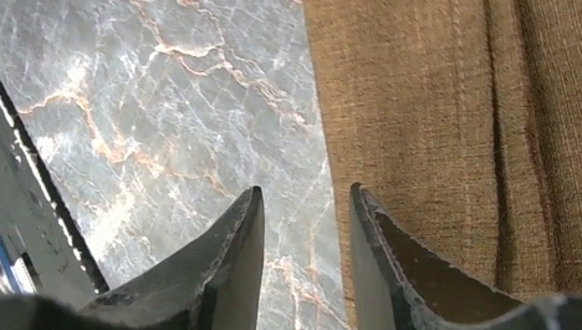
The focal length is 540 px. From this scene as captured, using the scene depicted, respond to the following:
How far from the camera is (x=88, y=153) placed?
28.5 centimetres

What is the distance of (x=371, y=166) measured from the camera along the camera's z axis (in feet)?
0.584

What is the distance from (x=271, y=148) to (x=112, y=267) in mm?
118

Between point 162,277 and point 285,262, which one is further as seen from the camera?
point 285,262

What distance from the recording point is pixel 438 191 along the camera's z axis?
0.168 meters

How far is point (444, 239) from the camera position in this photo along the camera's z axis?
0.551 ft

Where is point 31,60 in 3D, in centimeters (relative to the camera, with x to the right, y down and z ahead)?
(-14.9, -6.1, 31.3)

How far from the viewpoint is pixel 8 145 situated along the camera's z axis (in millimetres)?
329

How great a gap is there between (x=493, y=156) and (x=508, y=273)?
3.7 centimetres

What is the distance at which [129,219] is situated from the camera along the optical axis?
0.268 meters

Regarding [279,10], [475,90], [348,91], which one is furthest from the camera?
[279,10]

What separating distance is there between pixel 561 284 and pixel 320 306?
3.41 inches

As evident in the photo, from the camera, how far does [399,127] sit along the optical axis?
17.2 centimetres

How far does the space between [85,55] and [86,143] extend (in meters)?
0.046

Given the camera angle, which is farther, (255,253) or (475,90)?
(475,90)

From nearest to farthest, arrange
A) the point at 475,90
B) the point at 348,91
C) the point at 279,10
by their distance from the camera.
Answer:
the point at 475,90 → the point at 348,91 → the point at 279,10

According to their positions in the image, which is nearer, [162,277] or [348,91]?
[162,277]

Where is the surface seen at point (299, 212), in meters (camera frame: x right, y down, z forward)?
(0.003, 0.018, 0.210)

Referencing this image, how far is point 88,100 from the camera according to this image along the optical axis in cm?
28.3

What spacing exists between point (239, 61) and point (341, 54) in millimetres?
61

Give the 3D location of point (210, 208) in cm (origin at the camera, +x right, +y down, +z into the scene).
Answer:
(-3.5, 1.9, 23.7)

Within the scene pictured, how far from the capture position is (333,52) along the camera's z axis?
0.180m
